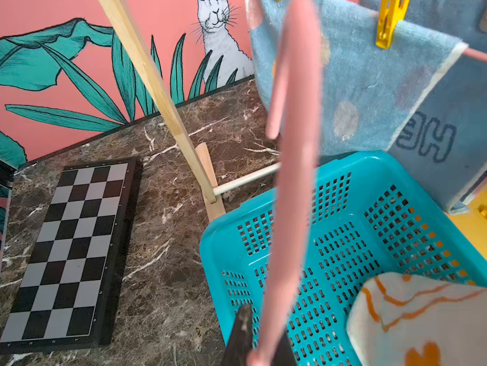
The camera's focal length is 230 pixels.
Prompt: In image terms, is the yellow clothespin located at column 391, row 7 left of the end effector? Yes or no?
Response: No.

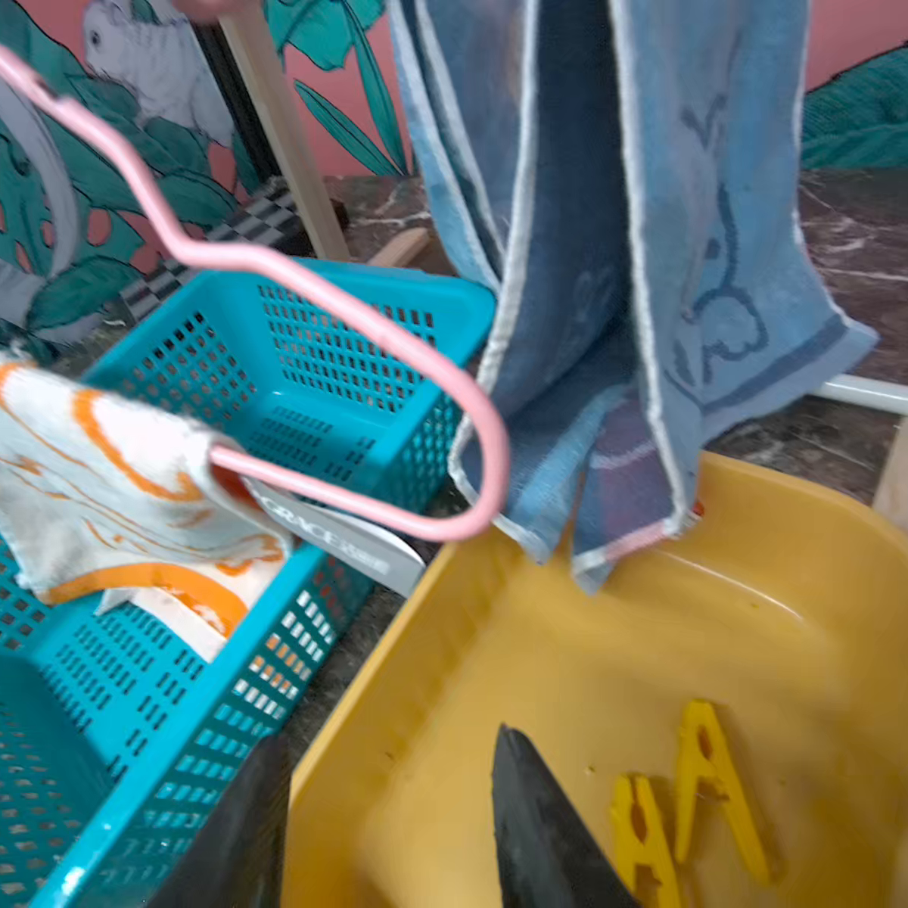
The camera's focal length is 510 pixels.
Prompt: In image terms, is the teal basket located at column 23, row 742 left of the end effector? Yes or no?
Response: Yes.

